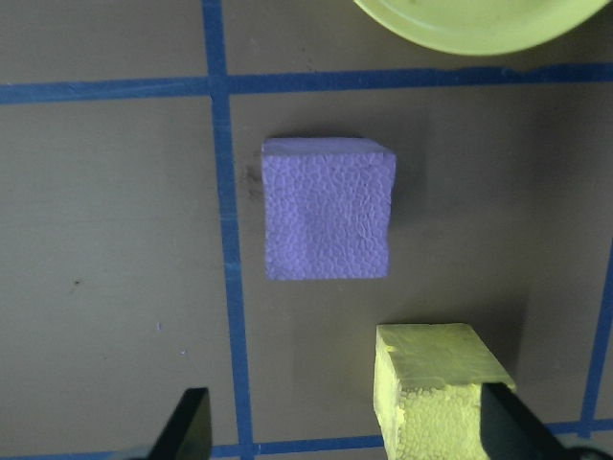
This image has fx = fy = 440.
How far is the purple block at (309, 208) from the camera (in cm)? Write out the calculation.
True size ≈ 5.4 cm
Edge pixels: (265, 208), (389, 208)
Size in the image = 389 - 265 = 124 px
Distance = focal length * true size / size in the image = 440 * 5.4 / 124 = 19.2 cm
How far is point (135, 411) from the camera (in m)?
0.29
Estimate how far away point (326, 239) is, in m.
0.20
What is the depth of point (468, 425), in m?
0.23
